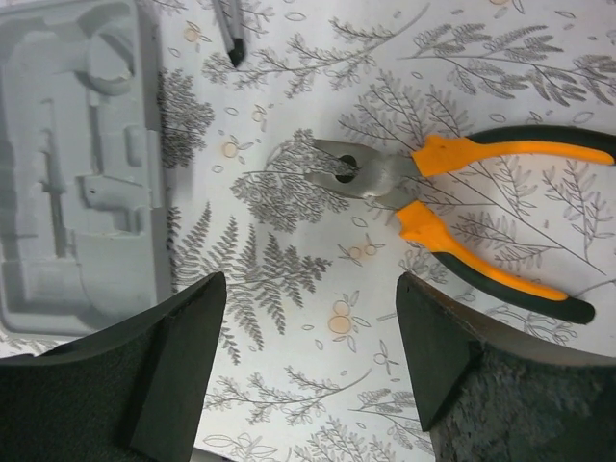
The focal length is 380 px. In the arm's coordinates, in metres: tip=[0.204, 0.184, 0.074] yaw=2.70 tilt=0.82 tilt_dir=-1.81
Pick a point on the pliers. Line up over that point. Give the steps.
Pliers: at (377, 178)
Where the gripper would land: (337, 258)
Error right in the image ≈ 0.024 m
Error up in the image ≈ 0.043 m
Image right, in the arm's axes = (cos(yaw), sin(yaw)) = (cos(2.70), sin(2.70)) = (-0.904, 0.427)
Image up, in the arm's axes = (-sin(yaw), cos(yaw)) = (-0.427, -0.904)
Move = error right * image right + error up * image up = 0.024 * (-0.904, 0.427) + 0.043 * (-0.427, -0.904) = (-0.040, -0.029) m
New position = tip + move = (0.204, 0.184) + (-0.040, -0.029) = (0.164, 0.155) m
Distance to move = sqrt((-0.040)^2 + (-0.029)^2) = 0.049 m
Lined up before moving (within 0.02 m)? 0.049 >= 0.02, so no
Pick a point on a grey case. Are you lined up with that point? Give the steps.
Grey case: at (84, 264)
Where the gripper would land: (337, 258)
Error right in the image ≈ -0.166 m
Error up in the image ≈ -0.008 m
Image right, in the arm's axes = (cos(yaw), sin(yaw)) = (cos(2.70), sin(2.70)) = (-0.904, 0.427)
Image up, in the arm's axes = (-sin(yaw), cos(yaw)) = (-0.427, -0.904)
Move = error right * image right + error up * image up = -0.166 * (-0.904, 0.427) + (-0.008) * (-0.427, -0.904) = (0.153, -0.064) m
New position = tip + move = (0.204, 0.184) + (0.153, -0.064) = (0.357, 0.120) m
Distance to move = sqrt(0.153^2 + (-0.064)^2) = 0.166 m
Lined up (within 0.02 m)? 0.166 >= 0.02, so no
